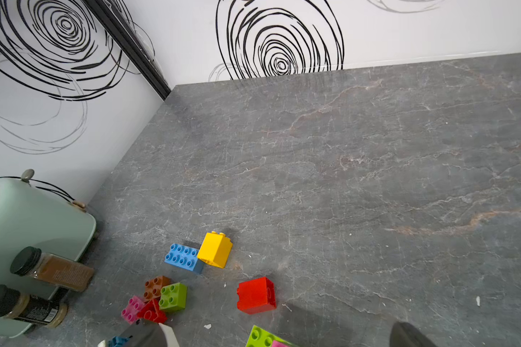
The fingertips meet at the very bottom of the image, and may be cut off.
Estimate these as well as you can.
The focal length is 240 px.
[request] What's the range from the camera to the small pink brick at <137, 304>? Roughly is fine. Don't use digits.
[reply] Thirty-seven centimetres.
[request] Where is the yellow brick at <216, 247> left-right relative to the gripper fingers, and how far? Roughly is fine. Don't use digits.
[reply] Left by nine centimetres.
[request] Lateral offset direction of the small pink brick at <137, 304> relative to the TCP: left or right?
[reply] Left.
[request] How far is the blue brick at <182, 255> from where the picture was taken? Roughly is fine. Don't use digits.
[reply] Thirty-nine centimetres.
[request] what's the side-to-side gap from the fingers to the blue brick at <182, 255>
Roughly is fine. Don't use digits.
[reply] Left by fifteen centimetres.
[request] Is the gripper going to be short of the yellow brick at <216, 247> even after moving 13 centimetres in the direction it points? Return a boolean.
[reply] True
